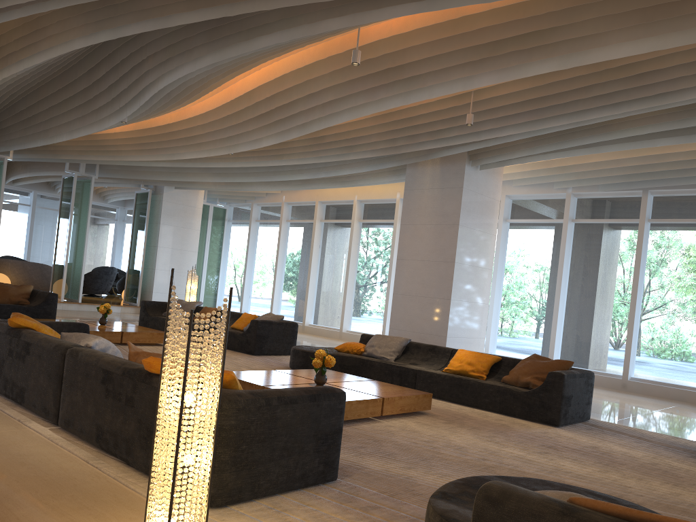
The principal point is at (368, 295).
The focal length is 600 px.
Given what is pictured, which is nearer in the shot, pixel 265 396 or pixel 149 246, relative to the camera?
pixel 265 396

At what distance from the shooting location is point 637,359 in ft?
34.6

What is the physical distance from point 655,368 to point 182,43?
29.1 feet

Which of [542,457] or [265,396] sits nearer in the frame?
[265,396]

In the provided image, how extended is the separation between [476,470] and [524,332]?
8033 mm

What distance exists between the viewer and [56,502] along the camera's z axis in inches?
116

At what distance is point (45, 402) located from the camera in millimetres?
4370

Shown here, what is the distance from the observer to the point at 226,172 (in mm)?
14057

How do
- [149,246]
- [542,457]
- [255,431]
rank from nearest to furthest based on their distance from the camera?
[255,431] < [542,457] < [149,246]

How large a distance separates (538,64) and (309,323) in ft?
36.1

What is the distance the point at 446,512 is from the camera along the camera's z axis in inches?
96.9

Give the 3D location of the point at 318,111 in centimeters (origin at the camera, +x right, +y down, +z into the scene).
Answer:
(-71, -259, 850)

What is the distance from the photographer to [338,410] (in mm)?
3628

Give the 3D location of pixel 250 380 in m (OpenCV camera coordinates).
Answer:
(-1.15, 0.82, 5.86)

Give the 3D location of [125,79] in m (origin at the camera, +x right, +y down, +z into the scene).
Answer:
(-3.39, -3.01, 8.38)

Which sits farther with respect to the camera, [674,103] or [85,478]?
[674,103]

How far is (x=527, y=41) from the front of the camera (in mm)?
5722

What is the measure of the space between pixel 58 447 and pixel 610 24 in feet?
17.7

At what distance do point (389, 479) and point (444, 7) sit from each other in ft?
11.9

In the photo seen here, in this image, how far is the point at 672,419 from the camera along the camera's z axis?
25.6 feet

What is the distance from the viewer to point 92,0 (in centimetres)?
533

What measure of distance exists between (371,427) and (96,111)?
788cm

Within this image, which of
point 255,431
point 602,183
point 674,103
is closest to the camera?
point 255,431
